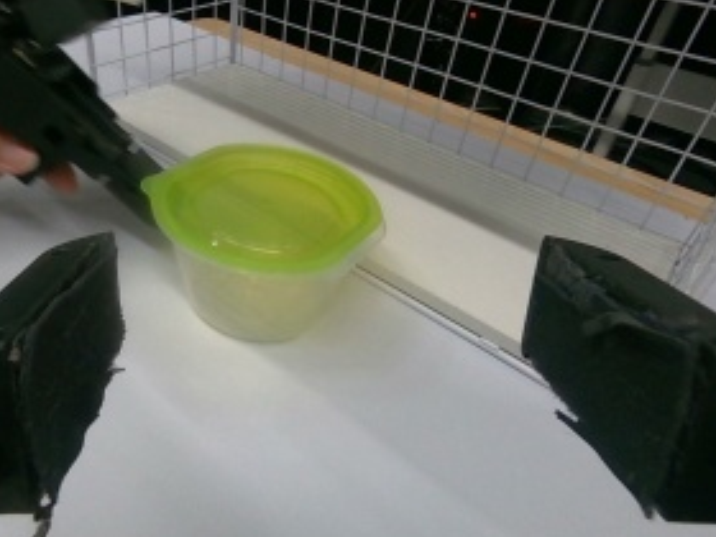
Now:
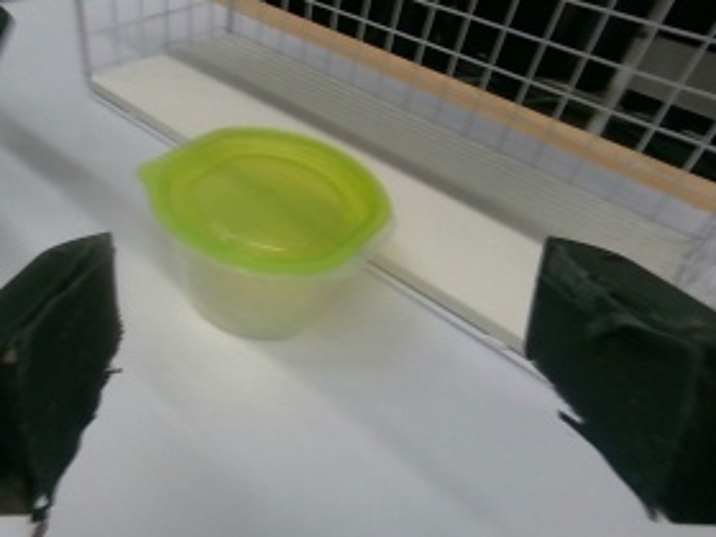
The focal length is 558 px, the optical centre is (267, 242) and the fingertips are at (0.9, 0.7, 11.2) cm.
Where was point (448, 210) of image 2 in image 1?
[442, 221]
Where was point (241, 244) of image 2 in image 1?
[238, 248]
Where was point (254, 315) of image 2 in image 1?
[253, 319]
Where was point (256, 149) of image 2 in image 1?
[255, 164]
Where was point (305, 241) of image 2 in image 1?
[300, 245]
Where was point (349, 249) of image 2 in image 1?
[341, 251]
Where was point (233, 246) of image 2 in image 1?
[231, 250]
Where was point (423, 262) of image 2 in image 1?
[418, 270]
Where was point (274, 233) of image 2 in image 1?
[270, 238]
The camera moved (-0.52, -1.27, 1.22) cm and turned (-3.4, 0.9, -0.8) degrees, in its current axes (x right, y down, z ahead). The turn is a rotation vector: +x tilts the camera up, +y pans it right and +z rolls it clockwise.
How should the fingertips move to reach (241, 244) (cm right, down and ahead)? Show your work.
Same point in image 1: (238, 248)
Lens distortion: small
Without the rotation = (238, 248) rotated by (3.4, -0.9, 0.8) degrees = (229, 214)
Disparity in y = 214 - 244 = -30 px
Pixels from centre = 214 - 242 = -28 px
Depth = (focal length * move down - pixels from centre * move ahead) / disparity = (558 * (-1.27) - (-28) * 1.22) / (-30) = (-708.66 - (-34.16)) / (-30) = -674.5 / (-30) = 22.5 cm
Right of the camera = (x - centre x) * depth / focal length = (241 - 267) * 22.5 / 558 = -1.0 cm
Down from the camera = (y - centre y) * depth / focal length = (244 - 242) * 22.5 / 558 = 0.1 cm
From the fingertips = (right, down, depth) - fingertips = (-1.0, 0.1, 22.5) - (0.9, 0.7, 11.2) = (-1.9, -0.6, 11.3) cm
Between the fingers? no
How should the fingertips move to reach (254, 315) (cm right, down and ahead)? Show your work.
Same point in image 1: (253, 319)
Lens distortion: small
Without the rotation = (253, 319) rotated by (3.4, -0.9, 0.8) degrees = (244, 285)
Disparity in y = 285 - 315 = -30 px
Pixels from centre = 285 - 242 = 43 px
Depth = (focal length * move down - pixels from centre * move ahead) / disparity = (558 * (-1.27) - 43 * 1.22) / (-30) = (-708.66 - 52.46) / (-30) = -761.12 / (-30) = 25.4 cm
Right of the camera = (x - centre x) * depth / focal length = (254 - 267) * 25.4 / 558 = -0.6 cm
Down from the camera = (y - centre y) * depth / focal length = (315 - 242) * 25.4 / 558 = 3.3 cm
From the fingertips = (right, down, depth) - fingertips = (-0.6, 3.3, 25.4) - (0.9, 0.7, 11.2) = (-1.5, 2.6, 14.2) cm
Between the fingers? no
